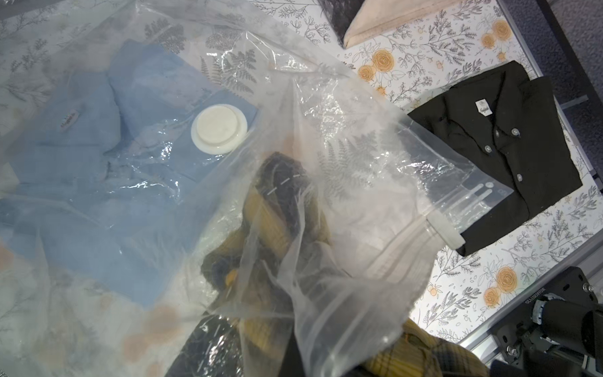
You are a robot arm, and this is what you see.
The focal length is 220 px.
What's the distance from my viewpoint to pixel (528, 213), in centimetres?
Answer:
Looks like 36 centimetres.
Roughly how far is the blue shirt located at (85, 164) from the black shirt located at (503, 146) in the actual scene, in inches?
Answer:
25 inches
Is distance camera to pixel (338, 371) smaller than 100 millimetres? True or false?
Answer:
true
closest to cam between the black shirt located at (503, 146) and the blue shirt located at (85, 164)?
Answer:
Going with the blue shirt.
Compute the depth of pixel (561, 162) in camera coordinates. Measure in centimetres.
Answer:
Roughly 39 centimetres from the viewpoint.
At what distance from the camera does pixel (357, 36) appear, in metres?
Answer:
It's 0.37 metres away.
